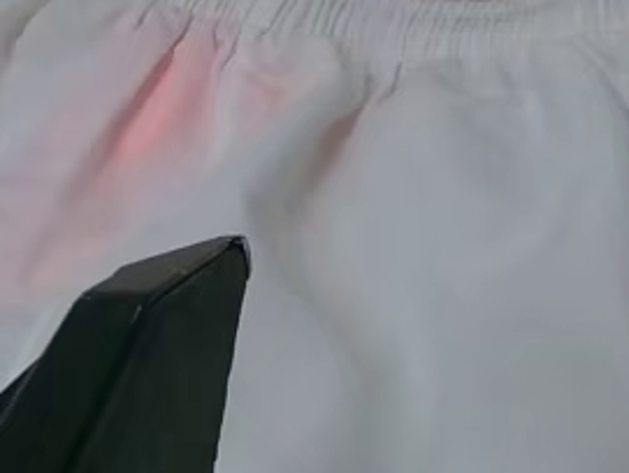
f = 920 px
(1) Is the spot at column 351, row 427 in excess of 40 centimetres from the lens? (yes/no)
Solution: no
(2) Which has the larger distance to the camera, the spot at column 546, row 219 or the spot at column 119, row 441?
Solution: the spot at column 546, row 219
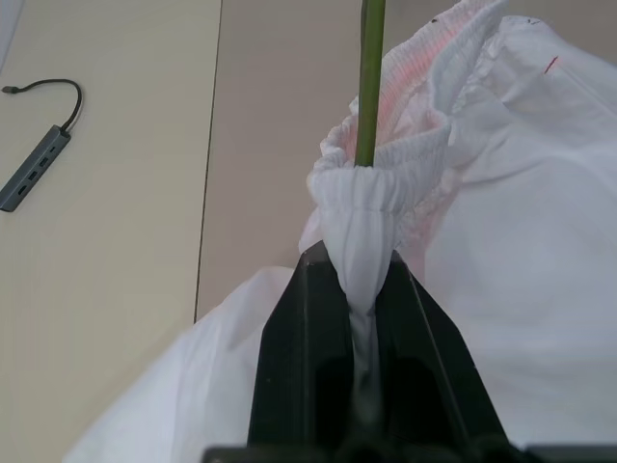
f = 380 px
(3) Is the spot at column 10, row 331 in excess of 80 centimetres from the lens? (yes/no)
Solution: no
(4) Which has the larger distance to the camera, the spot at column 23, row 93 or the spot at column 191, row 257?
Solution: the spot at column 23, row 93
